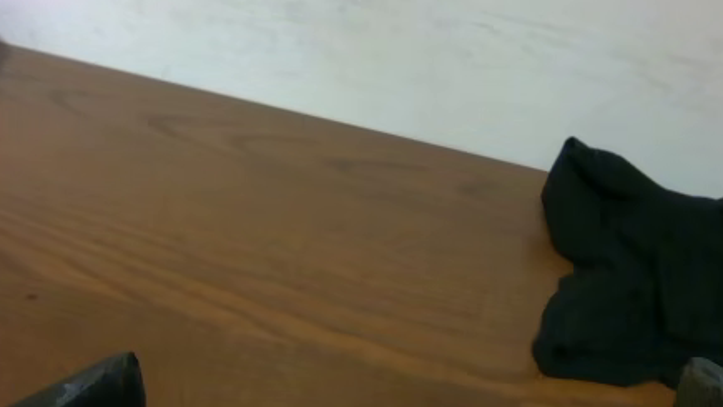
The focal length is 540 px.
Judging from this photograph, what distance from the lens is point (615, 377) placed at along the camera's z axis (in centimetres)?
33.5

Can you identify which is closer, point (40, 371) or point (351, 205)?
point (40, 371)

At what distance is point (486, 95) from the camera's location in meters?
0.583

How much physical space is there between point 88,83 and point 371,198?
1.209 feet

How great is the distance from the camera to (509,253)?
0.452 meters

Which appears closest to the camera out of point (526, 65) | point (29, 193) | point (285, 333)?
point (285, 333)

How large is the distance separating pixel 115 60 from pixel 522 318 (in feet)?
1.873

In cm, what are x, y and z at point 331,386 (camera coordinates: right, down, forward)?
(-1.6, 10.5, 31.1)

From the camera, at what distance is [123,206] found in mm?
438

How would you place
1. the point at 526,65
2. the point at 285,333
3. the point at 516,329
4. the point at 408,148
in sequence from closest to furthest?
the point at 285,333 < the point at 516,329 < the point at 526,65 < the point at 408,148

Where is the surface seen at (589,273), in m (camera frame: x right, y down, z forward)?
(0.177, 0.054, 0.403)

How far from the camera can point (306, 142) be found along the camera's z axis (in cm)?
58.2

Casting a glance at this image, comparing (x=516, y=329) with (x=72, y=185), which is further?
(x=72, y=185)

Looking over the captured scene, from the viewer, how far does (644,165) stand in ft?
1.875

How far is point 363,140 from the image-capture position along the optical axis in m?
0.606

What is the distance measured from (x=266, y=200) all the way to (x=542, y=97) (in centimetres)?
31.3

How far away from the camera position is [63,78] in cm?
63.4

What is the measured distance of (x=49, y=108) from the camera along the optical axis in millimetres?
567

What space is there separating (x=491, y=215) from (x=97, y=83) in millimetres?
467

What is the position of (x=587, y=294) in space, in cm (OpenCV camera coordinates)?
(16.3, 6.6, 37.6)

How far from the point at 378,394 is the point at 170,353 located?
0.121m

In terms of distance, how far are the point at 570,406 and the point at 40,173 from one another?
1.441ft
